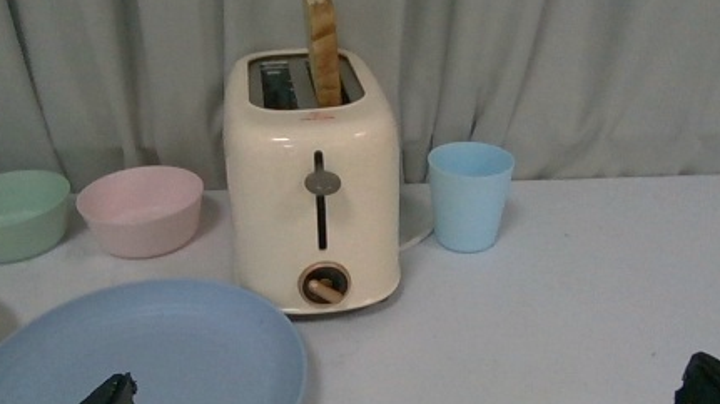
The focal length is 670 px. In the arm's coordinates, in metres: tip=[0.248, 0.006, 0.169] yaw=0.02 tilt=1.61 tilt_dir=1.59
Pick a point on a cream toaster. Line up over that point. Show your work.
Cream toaster: pixel (314, 174)
Where the gripper would land: below the picture
Gap right in the picture ≈ -0.018 m
Gap up in the picture ≈ 0.340 m
Picture right, in the arm's axes = (cos(yaw), sin(yaw)) = (cos(0.02), sin(0.02)) = (1.000, 0.020)
Picture up, in the arm's axes = (-sin(yaw), cos(yaw)) = (-0.020, 1.000)
Move = gap right * picture right + gap up * picture up = -0.018 * (1.000, 0.020) + 0.340 * (-0.020, 1.000) = (-0.025, 0.340) m
New position = tip + move = (0.248, 0.006) + (-0.025, 0.340) = (0.223, 0.346) m
Distance to move = sqrt((-0.025)^2 + 0.340^2) = 0.341 m
Lined up before moving (within 0.02 m)? 0.341 >= 0.02, so no
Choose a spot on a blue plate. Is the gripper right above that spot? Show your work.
Blue plate: pixel (214, 358)
Where the gripper would land: below the picture
Gap right in the picture ≈ -0.097 m
Gap up in the picture ≈ 0.312 m
Picture right, in the arm's axes = (cos(yaw), sin(yaw)) = (cos(0.02), sin(0.02)) = (1.000, 0.020)
Picture up, in the arm's axes = (-sin(yaw), cos(yaw)) = (-0.020, 1.000)
Move = gap right * picture right + gap up * picture up = -0.097 * (1.000, 0.020) + 0.312 * (-0.020, 1.000) = (-0.103, 0.310) m
New position = tip + move = (0.248, 0.006) + (-0.103, 0.310) = (0.145, 0.316) m
Distance to move = sqrt((-0.103)^2 + 0.310^2) = 0.327 m
Lined up (within 0.02 m)? 0.327 >= 0.02, so no
